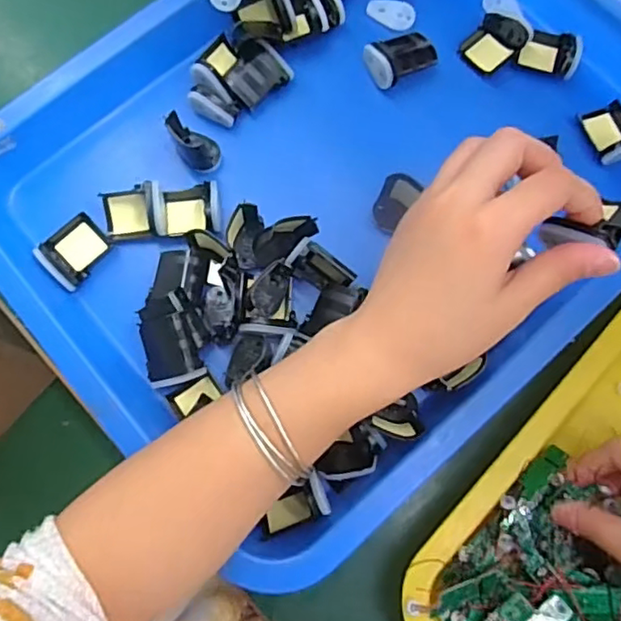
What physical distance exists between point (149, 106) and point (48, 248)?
129 millimetres

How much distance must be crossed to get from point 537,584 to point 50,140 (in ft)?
1.32

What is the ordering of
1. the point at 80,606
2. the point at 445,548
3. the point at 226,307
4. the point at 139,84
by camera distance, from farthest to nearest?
the point at 139,84
the point at 226,307
the point at 445,548
the point at 80,606

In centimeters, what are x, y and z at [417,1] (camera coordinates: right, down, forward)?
(8.0, -23.4, 44.1)

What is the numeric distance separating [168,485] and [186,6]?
312 millimetres

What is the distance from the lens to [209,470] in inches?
10.96

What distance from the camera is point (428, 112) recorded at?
41.8 centimetres

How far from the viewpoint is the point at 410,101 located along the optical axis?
16.60 inches

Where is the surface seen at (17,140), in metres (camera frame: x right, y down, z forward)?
(-0.192, -0.112, 0.380)

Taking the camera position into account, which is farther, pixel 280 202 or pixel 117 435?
pixel 280 202

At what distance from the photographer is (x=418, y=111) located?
1.374 feet

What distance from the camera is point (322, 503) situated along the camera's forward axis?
0.34m

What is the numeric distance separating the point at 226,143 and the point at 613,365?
29.2 centimetres

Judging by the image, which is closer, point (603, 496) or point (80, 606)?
point (80, 606)

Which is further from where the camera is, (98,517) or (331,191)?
(331,191)

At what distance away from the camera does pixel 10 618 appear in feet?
0.76

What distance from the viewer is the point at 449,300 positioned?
10.17 inches

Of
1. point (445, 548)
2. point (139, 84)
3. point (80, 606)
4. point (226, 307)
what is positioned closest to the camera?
point (80, 606)

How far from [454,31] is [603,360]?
0.25 metres

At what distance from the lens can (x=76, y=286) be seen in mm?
380

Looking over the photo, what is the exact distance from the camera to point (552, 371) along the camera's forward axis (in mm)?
356

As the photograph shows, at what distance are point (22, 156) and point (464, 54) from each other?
1.042 ft

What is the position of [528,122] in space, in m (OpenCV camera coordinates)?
(0.151, -0.132, 0.416)
